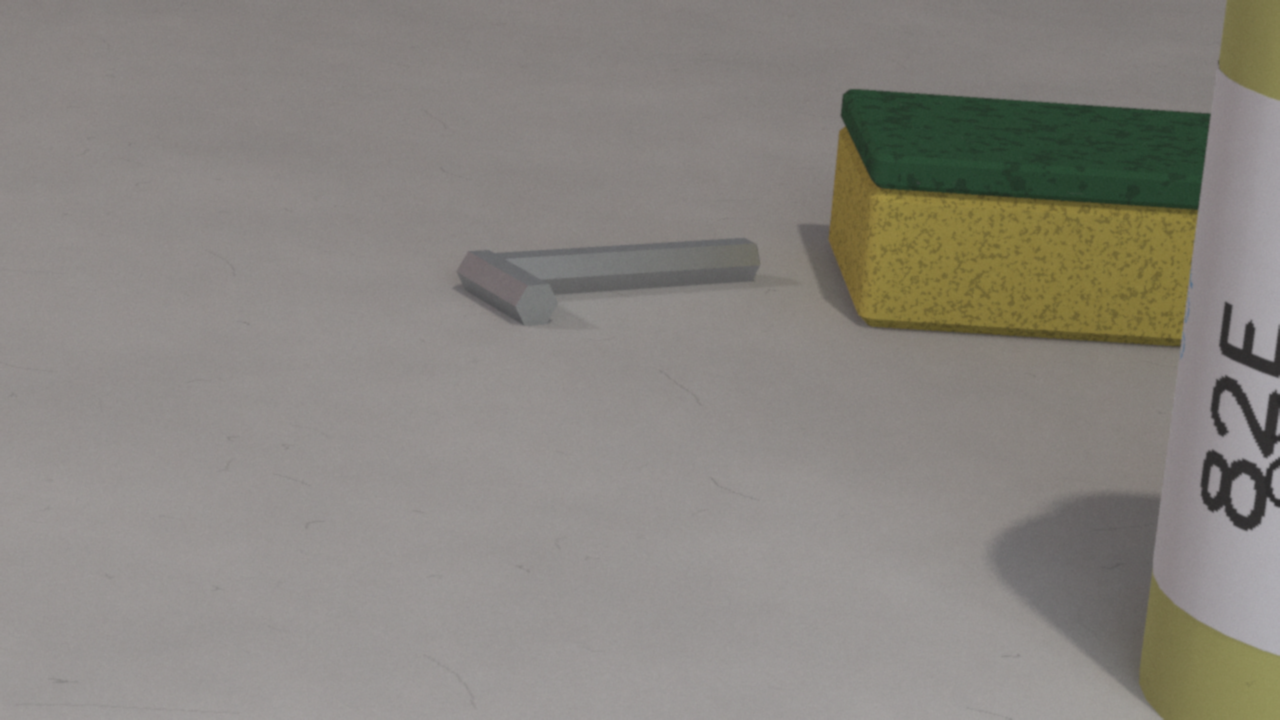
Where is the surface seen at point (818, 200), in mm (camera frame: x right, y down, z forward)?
(36, -32, 662)

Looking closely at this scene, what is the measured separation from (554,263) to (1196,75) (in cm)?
30.1

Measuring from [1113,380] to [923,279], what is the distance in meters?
0.04

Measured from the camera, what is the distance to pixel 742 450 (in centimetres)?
49.9

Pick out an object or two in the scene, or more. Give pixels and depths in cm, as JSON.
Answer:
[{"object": "hex key", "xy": [598, 271], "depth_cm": 57.8}]

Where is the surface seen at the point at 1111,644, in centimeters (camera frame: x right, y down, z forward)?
(6.2, 3.7, 43.1)

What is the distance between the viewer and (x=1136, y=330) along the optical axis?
0.57m

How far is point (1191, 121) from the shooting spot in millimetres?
612

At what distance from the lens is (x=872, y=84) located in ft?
2.56

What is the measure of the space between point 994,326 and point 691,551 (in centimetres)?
13.4

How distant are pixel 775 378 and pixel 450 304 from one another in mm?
63

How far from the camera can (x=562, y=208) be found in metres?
0.64

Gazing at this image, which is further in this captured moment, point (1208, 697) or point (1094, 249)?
point (1094, 249)

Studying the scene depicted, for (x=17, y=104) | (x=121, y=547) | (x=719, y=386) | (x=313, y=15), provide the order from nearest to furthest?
(x=121, y=547), (x=719, y=386), (x=17, y=104), (x=313, y=15)

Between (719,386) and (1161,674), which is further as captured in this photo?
(719,386)

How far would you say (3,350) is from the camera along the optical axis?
0.52 metres

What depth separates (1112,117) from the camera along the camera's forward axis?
60.9 centimetres

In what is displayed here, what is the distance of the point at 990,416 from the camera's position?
52.7 centimetres
